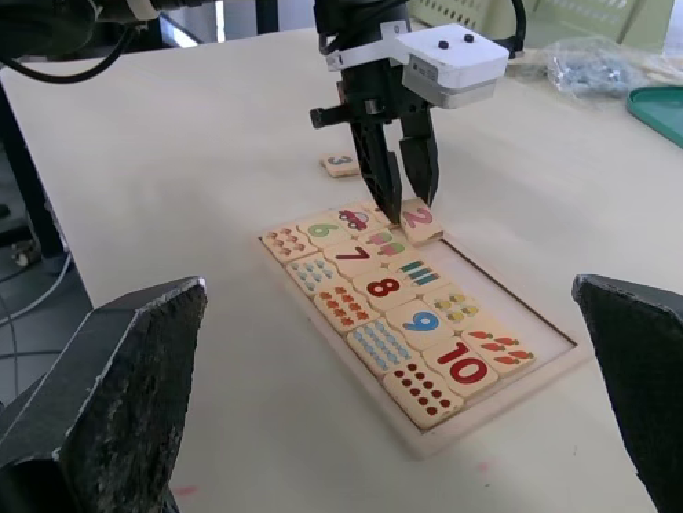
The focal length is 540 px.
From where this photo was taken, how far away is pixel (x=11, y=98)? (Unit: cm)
56.4 cm.

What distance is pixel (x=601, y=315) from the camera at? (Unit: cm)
9.3 cm.

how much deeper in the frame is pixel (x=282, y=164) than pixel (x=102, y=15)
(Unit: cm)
16.8 cm.

